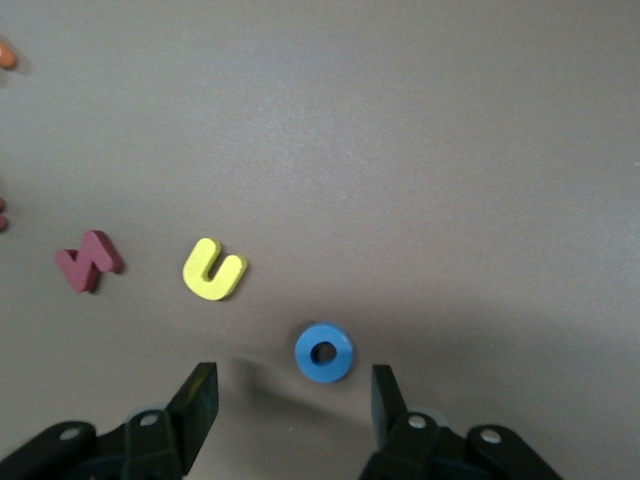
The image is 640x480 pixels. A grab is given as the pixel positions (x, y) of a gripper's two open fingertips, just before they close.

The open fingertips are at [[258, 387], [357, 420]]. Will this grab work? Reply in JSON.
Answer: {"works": false, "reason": "misses"}

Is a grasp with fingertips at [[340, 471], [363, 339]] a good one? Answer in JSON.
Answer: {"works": false, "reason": "slips"}

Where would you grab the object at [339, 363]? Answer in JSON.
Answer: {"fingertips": [[276, 333], [375, 367]]}

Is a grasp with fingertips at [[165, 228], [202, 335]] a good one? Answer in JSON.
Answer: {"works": false, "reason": "slips"}

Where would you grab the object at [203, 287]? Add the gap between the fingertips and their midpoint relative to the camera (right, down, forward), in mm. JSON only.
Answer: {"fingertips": [[175, 243], [259, 298]], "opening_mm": 47, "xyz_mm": [-49, 13, 178]}

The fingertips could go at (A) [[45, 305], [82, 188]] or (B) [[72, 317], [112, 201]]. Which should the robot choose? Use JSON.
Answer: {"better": "B", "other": "slips"}

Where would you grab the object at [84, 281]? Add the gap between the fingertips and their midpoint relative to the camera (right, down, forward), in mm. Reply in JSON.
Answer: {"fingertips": [[55, 287], [129, 233]], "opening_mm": 47, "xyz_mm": [-111, 9, 185]}

